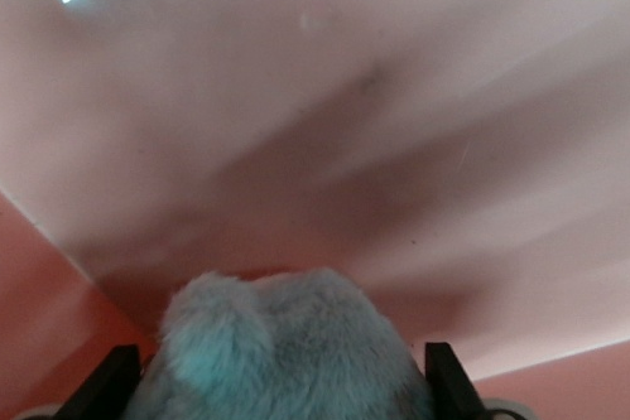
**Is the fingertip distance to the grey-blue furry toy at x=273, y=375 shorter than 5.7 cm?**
Yes

